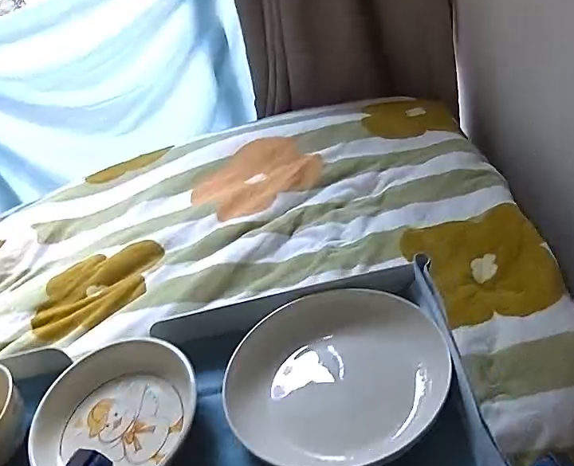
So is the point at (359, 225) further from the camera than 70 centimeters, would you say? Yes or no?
yes

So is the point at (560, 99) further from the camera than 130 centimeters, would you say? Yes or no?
no

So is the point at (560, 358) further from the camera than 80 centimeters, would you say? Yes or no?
no

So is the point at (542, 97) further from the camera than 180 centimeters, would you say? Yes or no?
no

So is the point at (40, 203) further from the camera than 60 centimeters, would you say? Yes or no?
yes

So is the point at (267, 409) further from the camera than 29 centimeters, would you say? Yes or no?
yes

